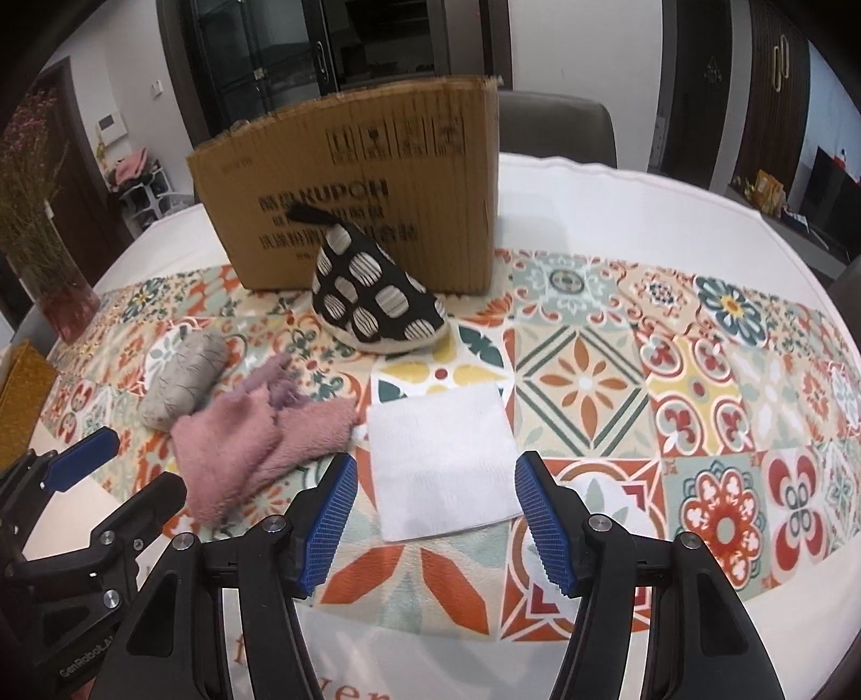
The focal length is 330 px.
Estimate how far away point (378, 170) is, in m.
0.17
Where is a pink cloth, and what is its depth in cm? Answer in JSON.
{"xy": [248, 441], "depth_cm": 16.5}
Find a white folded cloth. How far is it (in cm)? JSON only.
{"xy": [439, 463], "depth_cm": 16.7}
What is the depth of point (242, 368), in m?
0.22
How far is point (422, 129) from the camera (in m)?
0.14
